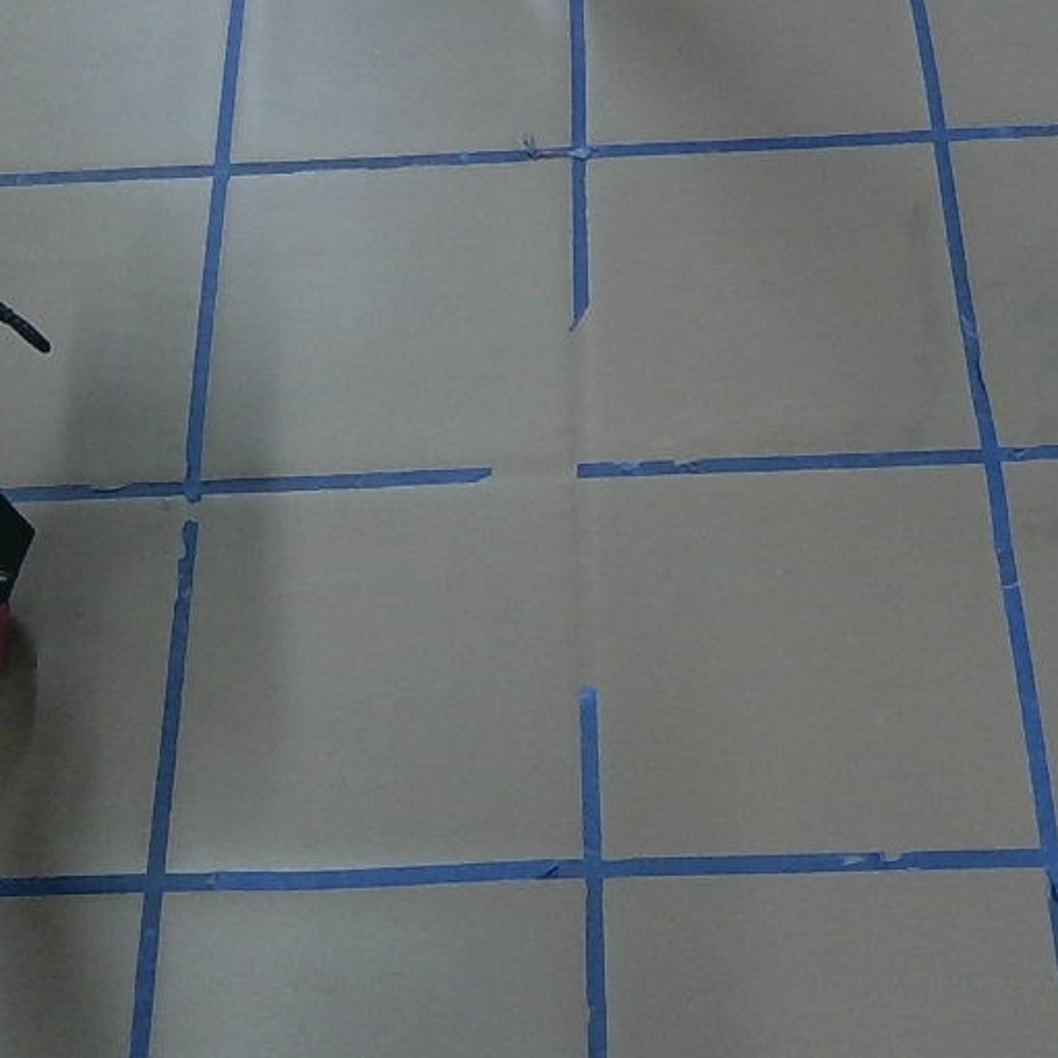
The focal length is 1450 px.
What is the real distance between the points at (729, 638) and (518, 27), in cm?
47.8
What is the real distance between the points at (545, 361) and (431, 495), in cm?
11.5
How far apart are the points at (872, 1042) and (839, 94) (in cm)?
60.7
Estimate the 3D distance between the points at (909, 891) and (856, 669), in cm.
12.5
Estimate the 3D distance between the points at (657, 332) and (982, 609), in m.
0.263
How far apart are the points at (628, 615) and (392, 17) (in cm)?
48.7
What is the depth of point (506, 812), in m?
0.799
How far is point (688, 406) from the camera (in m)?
0.899
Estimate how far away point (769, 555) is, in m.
0.858
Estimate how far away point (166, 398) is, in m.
0.920
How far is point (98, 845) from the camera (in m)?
0.804
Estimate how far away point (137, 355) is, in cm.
93.9
